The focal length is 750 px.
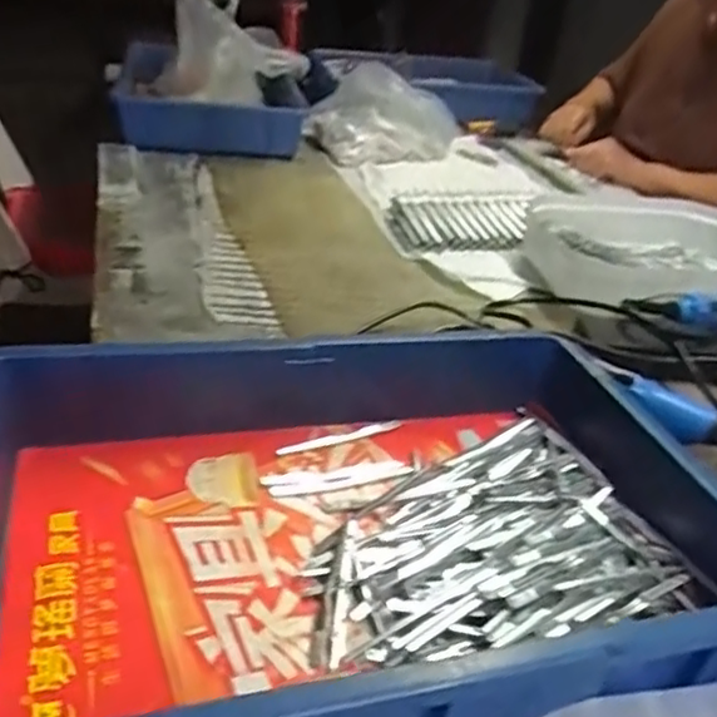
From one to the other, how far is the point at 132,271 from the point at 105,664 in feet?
1.592

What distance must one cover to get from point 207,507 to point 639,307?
1.603ft

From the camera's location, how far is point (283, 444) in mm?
544

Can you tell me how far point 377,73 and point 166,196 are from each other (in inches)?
19.17

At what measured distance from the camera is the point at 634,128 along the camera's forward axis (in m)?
1.348

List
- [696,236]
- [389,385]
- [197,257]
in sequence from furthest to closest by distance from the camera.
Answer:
[696,236]
[197,257]
[389,385]

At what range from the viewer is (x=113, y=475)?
49.0 centimetres

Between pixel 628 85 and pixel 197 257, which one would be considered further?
pixel 628 85

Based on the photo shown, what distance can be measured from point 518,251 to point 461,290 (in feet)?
0.460

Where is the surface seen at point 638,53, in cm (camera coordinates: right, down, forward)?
(50.2, -54.7, 133.8)

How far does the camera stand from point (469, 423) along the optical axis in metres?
0.602

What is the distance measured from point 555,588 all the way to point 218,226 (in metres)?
0.629

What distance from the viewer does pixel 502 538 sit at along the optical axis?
0.463m

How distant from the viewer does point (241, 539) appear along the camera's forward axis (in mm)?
465

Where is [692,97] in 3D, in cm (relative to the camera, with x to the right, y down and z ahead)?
(56.3, -44.1, 125.9)

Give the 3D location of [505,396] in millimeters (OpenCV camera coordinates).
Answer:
(120, 31, 609)

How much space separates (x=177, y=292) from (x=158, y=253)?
9.9 centimetres

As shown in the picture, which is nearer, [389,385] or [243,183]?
[389,385]

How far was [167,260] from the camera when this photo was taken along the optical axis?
81.1cm

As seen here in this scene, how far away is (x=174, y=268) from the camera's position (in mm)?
786

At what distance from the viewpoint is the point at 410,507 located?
495mm

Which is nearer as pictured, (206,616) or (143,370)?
(206,616)

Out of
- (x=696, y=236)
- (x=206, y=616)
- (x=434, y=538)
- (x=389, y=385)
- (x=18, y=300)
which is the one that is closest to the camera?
(x=206, y=616)
